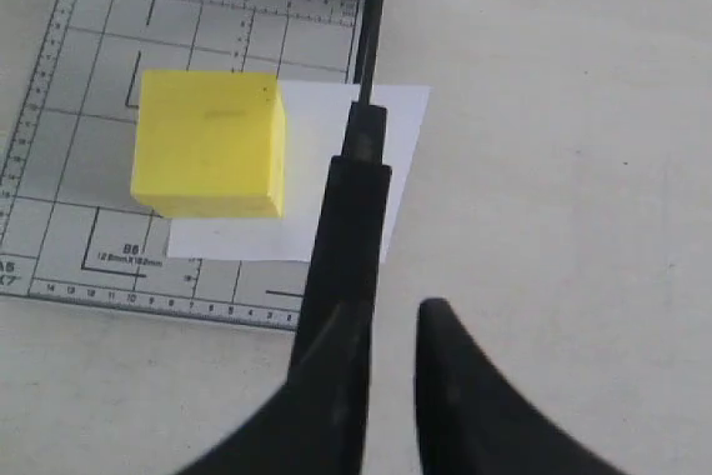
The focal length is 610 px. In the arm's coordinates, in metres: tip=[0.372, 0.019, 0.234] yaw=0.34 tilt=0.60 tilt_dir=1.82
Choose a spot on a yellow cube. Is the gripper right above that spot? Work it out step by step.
Yellow cube: pixel (210, 143)
Going straight down, the gripper lands at: (362, 336)
Error right in the image ≈ -0.073 m
Error up in the image ≈ 0.084 m
Image right, in the arm's axes = (cos(yaw), sin(yaw)) = (cos(0.34), sin(0.34)) = (0.943, 0.333)
Image up, in the arm's axes = (-sin(yaw), cos(yaw)) = (-0.333, 0.943)
Move = error right × image right + error up × image up = -0.073 × (0.943, 0.333) + 0.084 × (-0.333, 0.943) = (-0.097, 0.055) m
Target = tip + move = (0.372, 0.019) + (-0.097, 0.055) = (0.275, 0.074) m
Length of the move = √((-0.097)² + 0.055²) = 0.112 m
Lined up (within 0.02 m)? 0.112 ≥ 0.02, so no
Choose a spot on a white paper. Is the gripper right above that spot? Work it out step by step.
White paper: pixel (312, 180)
Going straight down, the gripper lands at: (362, 336)
Error right in the image ≈ -0.031 m
Error up in the image ≈ 0.082 m
Image right, in the arm's axes = (cos(yaw), sin(yaw)) = (cos(0.34), sin(0.34)) = (0.943, 0.333)
Image up, in the arm's axes = (-sin(yaw), cos(yaw)) = (-0.333, 0.943)
Move = error right × image right + error up × image up = -0.031 × (0.943, 0.333) + 0.082 × (-0.333, 0.943) = (-0.057, 0.067) m
Target = tip + move = (0.372, 0.019) + (-0.057, 0.067) = (0.315, 0.086) m
Length of the move = √((-0.057)² + 0.067²) = 0.088 m
Lined up (within 0.02 m)? 0.088 ≥ 0.02, so no
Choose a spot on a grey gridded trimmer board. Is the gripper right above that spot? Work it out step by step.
Grey gridded trimmer board: pixel (75, 68)
Going straight down, the gripper lands at: (362, 336)
Error right in the image ≈ -0.165 m
Error up in the image ≈ 0.143 m
Image right, in the arm's axes = (cos(yaw), sin(yaw)) = (cos(0.34), sin(0.34)) = (0.943, 0.333)
Image up, in the arm's axes = (-sin(yaw), cos(yaw)) = (-0.333, 0.943)
Move = error right × image right + error up × image up = -0.165 × (0.943, 0.333) + 0.143 × (-0.333, 0.943) = (-0.203, 0.080) m
Target = tip + move = (0.372, 0.019) + (-0.203, 0.080) = (0.169, 0.099) m
Length of the move = √((-0.203)² + 0.080²) = 0.218 m
Lined up (within 0.02 m)? 0.218 ≥ 0.02, so no
